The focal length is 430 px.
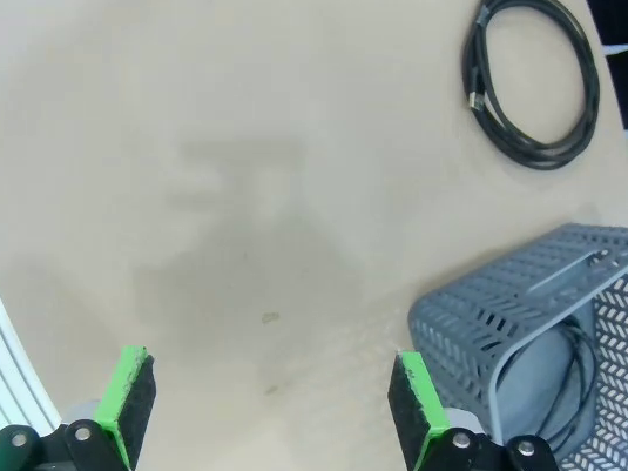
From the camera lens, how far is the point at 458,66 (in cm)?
30.9

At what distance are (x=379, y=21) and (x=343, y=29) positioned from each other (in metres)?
0.030

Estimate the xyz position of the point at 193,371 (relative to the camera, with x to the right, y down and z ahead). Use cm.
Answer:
(-8.8, 9.9, 29.3)

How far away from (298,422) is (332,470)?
6.3cm

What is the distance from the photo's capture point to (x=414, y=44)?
29.9cm

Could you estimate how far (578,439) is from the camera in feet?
1.305

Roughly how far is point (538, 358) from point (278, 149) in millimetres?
307

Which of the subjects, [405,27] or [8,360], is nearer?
[405,27]

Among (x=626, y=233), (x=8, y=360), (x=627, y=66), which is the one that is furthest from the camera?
(x=627, y=66)

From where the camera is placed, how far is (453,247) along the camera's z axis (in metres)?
0.327

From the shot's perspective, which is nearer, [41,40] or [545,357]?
[41,40]

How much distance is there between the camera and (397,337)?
12.82 inches

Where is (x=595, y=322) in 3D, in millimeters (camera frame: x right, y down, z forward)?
(294, 89, 371)

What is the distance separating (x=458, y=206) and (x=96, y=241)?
27.0 cm

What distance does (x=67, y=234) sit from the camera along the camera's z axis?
26.1cm

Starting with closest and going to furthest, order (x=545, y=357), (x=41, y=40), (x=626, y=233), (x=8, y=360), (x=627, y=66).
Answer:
1. (x=41, y=40)
2. (x=626, y=233)
3. (x=545, y=357)
4. (x=8, y=360)
5. (x=627, y=66)

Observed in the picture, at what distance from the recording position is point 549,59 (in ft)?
1.079

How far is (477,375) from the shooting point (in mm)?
219

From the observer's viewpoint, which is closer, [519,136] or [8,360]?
[519,136]

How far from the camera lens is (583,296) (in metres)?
0.216

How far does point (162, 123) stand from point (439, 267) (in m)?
0.231

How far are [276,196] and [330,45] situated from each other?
116 millimetres

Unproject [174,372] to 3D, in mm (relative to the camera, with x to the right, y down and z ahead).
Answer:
(-102, 100, 290)
